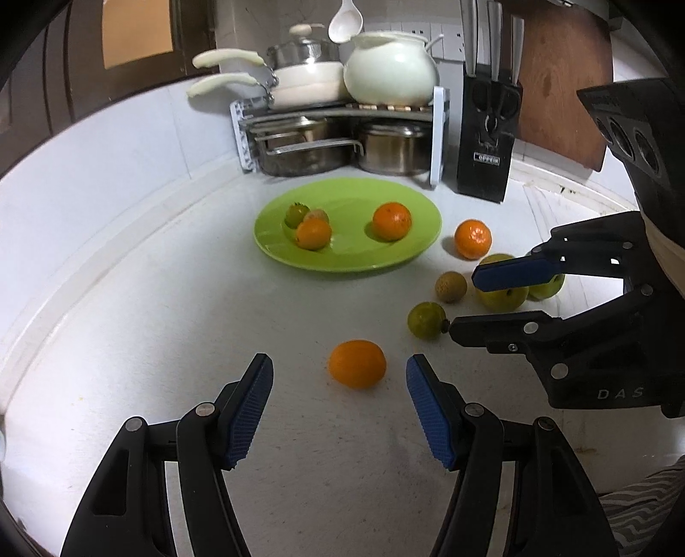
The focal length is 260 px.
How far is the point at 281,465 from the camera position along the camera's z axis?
0.425 feet

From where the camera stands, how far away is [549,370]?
2.80 inches

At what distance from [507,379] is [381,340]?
10.2 cm

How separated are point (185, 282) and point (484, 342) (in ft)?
0.94

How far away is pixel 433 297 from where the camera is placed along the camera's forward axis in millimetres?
219

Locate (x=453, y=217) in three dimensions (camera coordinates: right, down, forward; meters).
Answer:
(0.153, -0.099, 0.321)

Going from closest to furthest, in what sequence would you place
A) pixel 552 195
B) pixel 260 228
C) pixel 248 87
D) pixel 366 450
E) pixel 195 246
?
pixel 366 450 → pixel 260 228 → pixel 195 246 → pixel 552 195 → pixel 248 87

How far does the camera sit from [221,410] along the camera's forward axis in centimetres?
7.5

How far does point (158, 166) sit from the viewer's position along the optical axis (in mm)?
342

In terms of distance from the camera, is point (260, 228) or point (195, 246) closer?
point (260, 228)

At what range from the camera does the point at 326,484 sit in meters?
0.12

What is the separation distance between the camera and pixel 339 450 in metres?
0.14

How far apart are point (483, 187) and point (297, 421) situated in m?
0.40

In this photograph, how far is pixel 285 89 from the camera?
36.0 centimetres

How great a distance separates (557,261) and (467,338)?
0.07 metres

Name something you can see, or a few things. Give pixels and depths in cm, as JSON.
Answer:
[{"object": "white counter", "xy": [171, 321], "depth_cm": 21.9}, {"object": "orange", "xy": [358, 363], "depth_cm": 15.3}]

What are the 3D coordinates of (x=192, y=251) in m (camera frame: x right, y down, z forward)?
(-0.193, -0.051, 0.305)

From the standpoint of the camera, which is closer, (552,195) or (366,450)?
(366,450)
